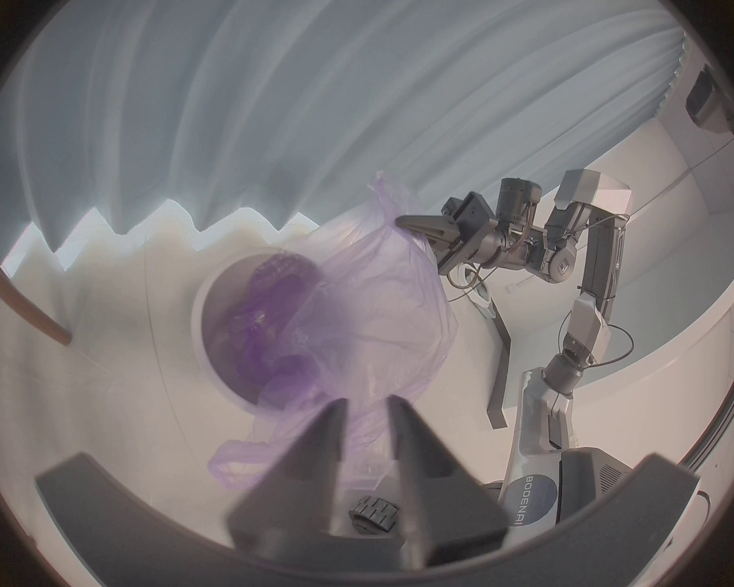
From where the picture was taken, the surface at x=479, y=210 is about 19 cm away.
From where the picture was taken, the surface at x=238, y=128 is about 24 cm away.
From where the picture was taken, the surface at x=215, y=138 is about 23 cm away.
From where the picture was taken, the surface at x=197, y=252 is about 38 cm away.
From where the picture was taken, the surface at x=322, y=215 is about 61 cm away.
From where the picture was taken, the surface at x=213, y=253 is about 41 cm away.
